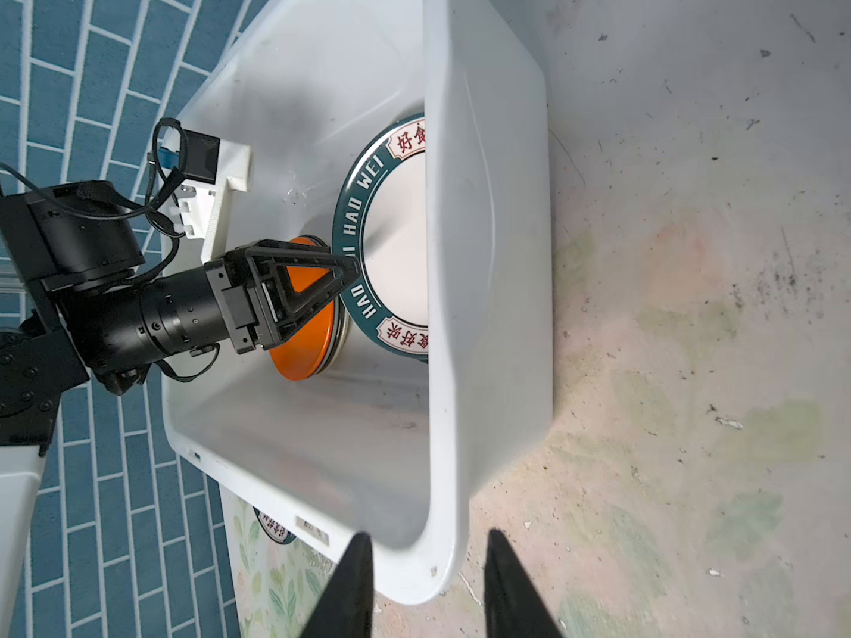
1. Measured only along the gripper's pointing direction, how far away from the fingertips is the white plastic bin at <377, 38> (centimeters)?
27.2
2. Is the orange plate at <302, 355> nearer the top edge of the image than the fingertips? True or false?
true
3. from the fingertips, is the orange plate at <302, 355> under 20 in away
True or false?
true
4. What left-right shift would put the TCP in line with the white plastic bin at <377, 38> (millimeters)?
left 26
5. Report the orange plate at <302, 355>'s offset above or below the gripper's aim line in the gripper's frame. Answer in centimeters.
down 14.8
